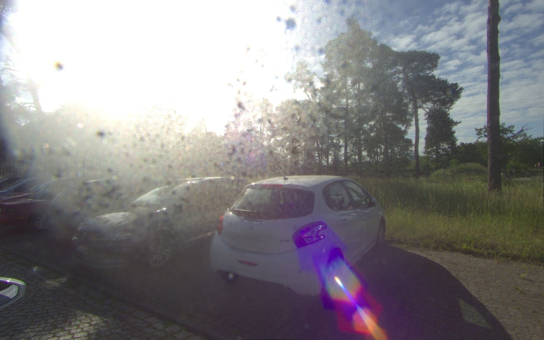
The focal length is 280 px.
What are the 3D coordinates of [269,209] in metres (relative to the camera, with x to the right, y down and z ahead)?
(-0.04, 0.42, 3.54)

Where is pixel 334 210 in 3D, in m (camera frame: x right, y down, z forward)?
(0.79, 0.43, 3.49)

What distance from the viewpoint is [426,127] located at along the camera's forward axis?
42.2m

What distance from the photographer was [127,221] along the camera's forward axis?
431 centimetres

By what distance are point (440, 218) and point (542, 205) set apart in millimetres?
1928

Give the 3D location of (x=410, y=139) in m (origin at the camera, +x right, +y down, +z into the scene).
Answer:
(24.17, -6.04, 48.83)

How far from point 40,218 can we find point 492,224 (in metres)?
11.3

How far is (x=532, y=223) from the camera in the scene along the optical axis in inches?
240

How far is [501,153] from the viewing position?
1206cm

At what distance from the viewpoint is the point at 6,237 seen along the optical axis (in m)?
7.08

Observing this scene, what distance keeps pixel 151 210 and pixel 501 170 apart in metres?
14.1

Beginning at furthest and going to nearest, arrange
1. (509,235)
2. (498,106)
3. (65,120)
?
(65,120), (498,106), (509,235)

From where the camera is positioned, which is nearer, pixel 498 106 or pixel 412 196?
pixel 412 196

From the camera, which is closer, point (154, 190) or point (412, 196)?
point (154, 190)

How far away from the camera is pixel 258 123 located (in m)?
62.3

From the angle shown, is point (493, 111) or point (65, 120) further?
point (65, 120)

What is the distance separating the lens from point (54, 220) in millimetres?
6398

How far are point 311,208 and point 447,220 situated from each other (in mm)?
4871

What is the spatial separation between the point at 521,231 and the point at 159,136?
3227 cm

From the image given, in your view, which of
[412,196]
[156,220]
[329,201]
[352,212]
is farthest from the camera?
[412,196]

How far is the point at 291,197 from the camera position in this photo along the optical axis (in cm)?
346

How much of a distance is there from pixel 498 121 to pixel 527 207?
7271mm

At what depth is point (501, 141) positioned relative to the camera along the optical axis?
474 inches
